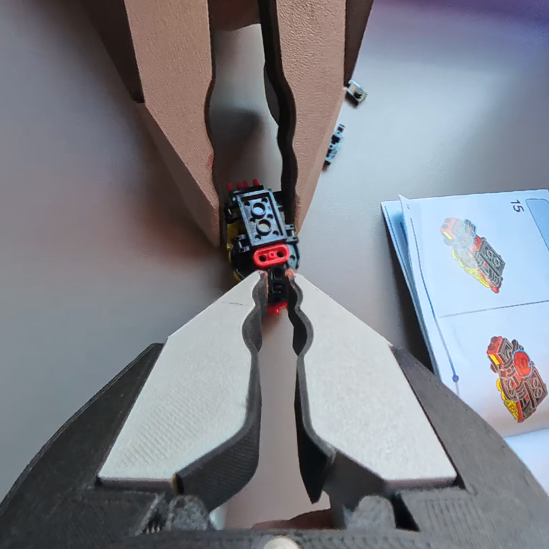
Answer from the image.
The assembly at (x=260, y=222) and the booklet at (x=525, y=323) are 0.133 m apart.
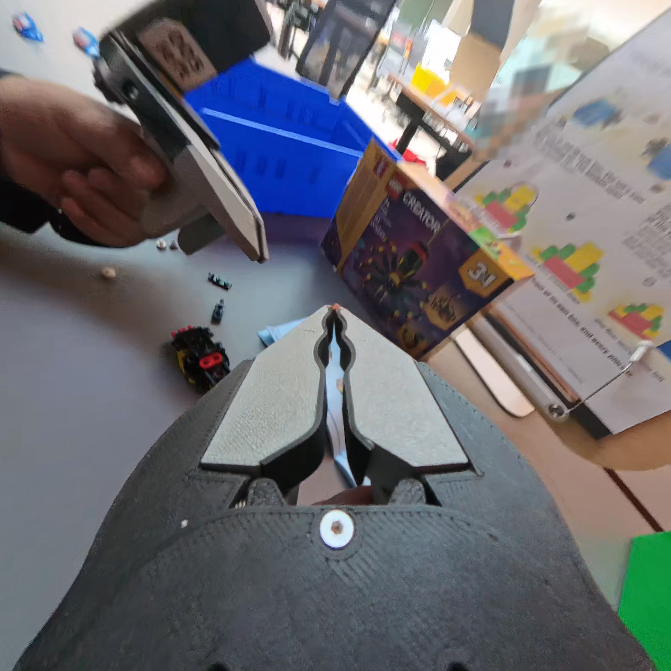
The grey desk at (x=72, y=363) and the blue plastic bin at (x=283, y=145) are 0.276 m apart.
